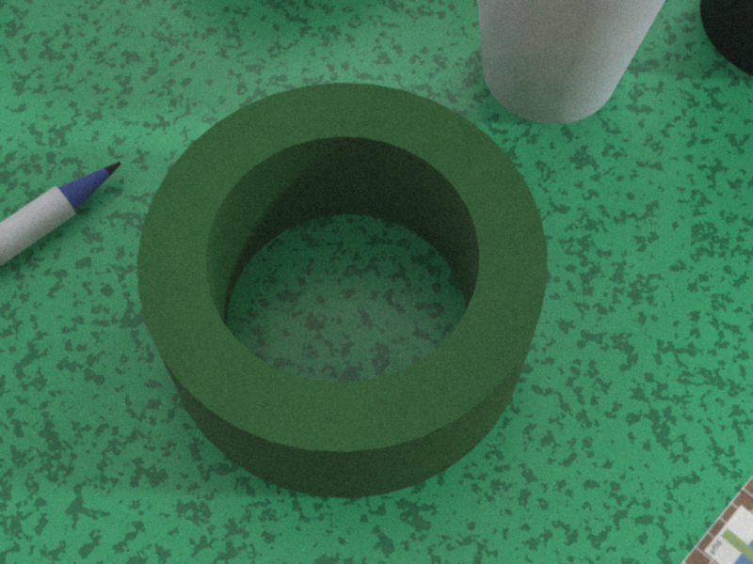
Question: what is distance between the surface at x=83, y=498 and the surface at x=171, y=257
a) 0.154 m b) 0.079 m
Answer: b

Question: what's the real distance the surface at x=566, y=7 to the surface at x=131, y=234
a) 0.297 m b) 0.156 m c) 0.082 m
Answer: b

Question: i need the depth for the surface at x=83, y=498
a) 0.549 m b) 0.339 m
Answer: b

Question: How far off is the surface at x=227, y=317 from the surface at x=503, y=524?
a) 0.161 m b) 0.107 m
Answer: b

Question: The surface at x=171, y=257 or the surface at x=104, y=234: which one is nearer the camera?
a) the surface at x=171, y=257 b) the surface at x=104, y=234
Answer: a

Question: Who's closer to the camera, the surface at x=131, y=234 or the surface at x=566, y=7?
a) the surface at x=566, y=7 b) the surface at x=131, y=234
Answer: a

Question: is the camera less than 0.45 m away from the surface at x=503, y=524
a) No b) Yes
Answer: b

